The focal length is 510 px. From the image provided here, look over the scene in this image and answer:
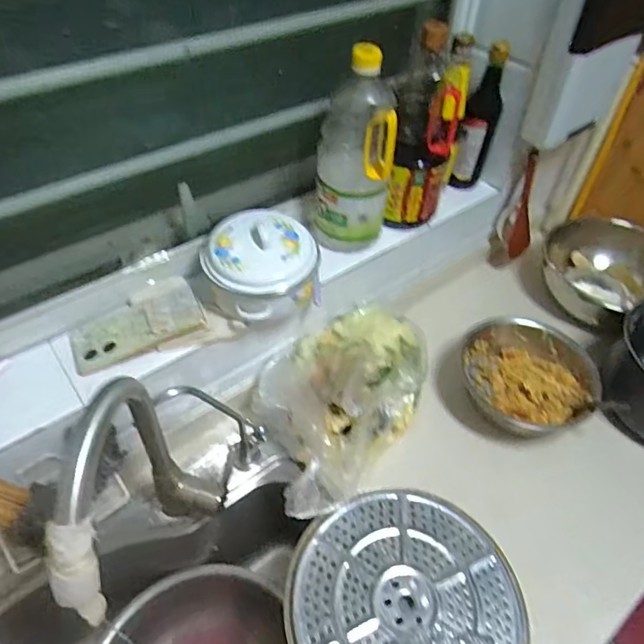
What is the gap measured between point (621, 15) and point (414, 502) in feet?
2.660

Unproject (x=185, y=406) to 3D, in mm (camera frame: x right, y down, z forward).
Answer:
(-204, 126, 757)

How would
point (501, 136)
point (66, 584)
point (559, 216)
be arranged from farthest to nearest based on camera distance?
1. point (559, 216)
2. point (501, 136)
3. point (66, 584)

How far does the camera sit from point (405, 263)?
995mm

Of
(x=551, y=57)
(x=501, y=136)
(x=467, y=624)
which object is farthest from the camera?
(x=501, y=136)

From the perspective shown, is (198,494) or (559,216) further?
(559,216)

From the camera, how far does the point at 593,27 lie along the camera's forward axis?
30.15 inches

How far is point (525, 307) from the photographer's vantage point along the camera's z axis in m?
1.069

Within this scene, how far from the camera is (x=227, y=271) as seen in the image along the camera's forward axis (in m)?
0.669

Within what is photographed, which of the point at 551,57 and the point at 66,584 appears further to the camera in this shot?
the point at 551,57

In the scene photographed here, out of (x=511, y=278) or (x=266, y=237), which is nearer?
(x=266, y=237)

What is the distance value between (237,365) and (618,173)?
104.9 centimetres

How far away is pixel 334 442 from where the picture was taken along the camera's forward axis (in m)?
0.758

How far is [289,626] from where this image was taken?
60.0 cm

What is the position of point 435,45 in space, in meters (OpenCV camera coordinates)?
(0.167, -0.406, 0.745)

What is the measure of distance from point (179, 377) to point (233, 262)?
12.06 inches

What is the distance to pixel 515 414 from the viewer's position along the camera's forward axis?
2.582 ft

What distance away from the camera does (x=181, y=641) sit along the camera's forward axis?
73.5 centimetres

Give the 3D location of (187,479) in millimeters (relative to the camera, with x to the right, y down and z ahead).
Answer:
(-171, 200, 646)

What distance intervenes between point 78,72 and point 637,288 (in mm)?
1042

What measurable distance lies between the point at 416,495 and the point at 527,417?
0.714ft

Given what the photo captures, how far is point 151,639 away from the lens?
736mm

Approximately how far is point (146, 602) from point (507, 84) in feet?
3.343
